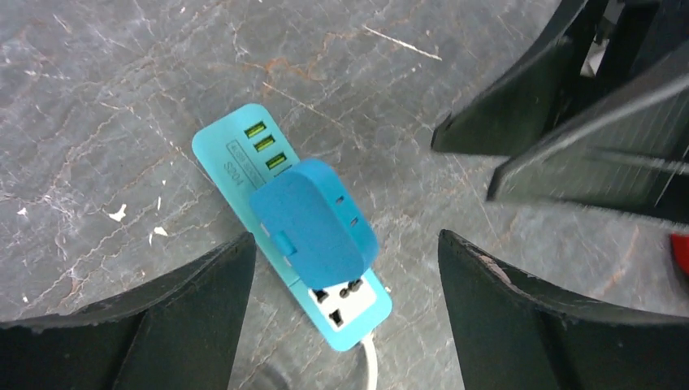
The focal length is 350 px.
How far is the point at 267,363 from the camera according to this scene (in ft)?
0.759

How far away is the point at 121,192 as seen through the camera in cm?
20.9

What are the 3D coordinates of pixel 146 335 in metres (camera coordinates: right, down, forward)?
(-0.040, 0.028, 0.069)

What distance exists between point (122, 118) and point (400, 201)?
191 millimetres

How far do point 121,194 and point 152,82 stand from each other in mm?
71

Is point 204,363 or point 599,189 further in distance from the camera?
point 599,189

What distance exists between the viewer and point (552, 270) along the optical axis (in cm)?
31.1

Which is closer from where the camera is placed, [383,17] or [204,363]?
[204,363]

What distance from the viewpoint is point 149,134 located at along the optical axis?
0.704 feet

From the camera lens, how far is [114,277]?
0.675 feet

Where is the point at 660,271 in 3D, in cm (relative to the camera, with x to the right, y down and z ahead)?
(31.8, 7.8, 35.6)

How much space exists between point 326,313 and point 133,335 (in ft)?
0.517

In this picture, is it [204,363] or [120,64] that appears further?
[120,64]

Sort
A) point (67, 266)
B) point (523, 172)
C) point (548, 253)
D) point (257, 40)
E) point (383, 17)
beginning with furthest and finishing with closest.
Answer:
point (548, 253) → point (383, 17) → point (257, 40) → point (67, 266) → point (523, 172)

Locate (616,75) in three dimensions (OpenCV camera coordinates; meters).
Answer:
(0.136, -0.061, 0.178)

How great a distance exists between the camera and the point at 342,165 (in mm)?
253

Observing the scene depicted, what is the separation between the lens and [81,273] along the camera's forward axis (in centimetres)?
20.1

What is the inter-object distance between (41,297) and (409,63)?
28.2cm

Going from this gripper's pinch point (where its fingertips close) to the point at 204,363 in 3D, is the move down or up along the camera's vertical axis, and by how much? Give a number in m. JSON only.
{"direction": "down", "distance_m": 0.027}

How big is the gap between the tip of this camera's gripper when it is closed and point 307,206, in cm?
3.1

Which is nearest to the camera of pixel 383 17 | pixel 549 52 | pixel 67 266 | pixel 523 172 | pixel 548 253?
pixel 523 172

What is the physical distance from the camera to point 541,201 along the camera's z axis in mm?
136

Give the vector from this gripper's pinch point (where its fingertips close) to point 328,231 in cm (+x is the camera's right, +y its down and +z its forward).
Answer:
(-0.8, -0.1, 2.1)

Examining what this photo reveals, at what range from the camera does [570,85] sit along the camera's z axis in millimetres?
188

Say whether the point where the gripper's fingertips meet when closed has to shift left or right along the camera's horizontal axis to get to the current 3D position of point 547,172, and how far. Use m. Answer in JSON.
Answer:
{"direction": "right", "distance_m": 0.076}

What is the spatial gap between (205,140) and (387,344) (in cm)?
18.8

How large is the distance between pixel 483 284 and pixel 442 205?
0.183 m
